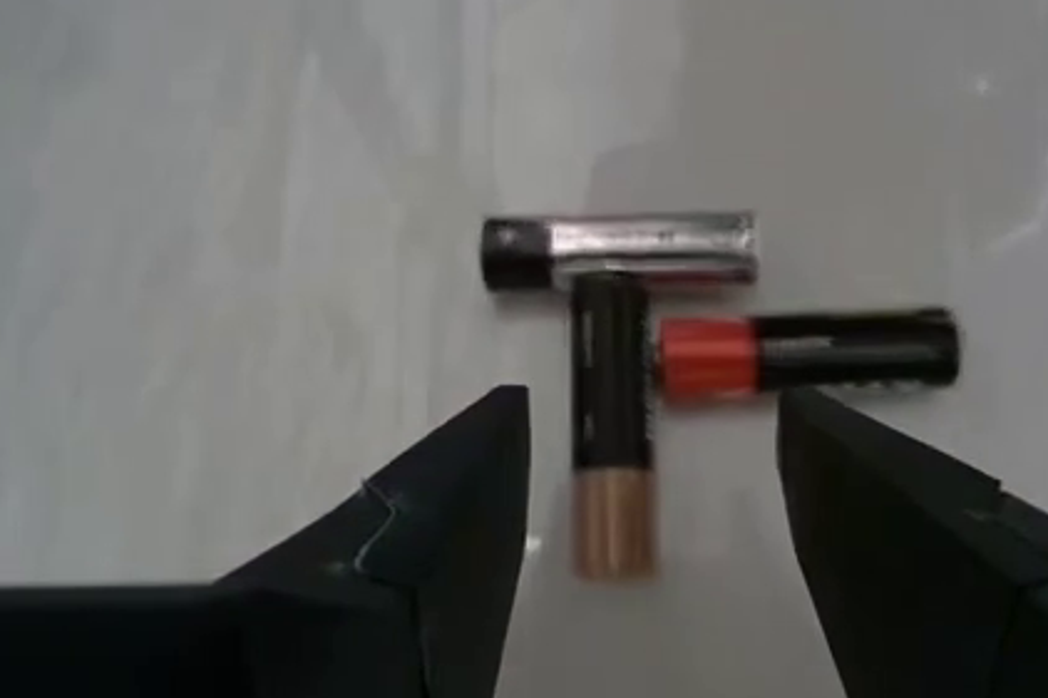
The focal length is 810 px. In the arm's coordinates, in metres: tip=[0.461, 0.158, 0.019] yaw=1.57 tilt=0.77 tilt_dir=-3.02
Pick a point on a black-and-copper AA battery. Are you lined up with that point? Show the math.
Black-and-copper AA battery: at (612, 448)
Going straight down, the gripper lands at: (653, 446)
Offset right in the picture: about -0.007 m
Offset up in the picture: about 0.000 m
Picture right, in the arm's axes = (cos(yaw), sin(yaw)) = (cos(1.57), sin(1.57)) = (0.001, 1.000)
Picture up, in the arm's axes = (-sin(yaw), cos(yaw)) = (-1.000, 0.001)
Move = offset right * picture right + offset up * picture up = -0.007 * (0.001, 1.000) + 0.000 * (-1.000, 0.001) = (0.000, -0.007) m
Target = tip + move = (0.461, 0.158) + (0.000, -0.007) = (0.461, 0.151) m
Length of the move = sqrt(0.000^2 + (-0.007)^2) = 0.007 m
Lined up (within 0.02 m)? 0.007 < 0.02, so yes
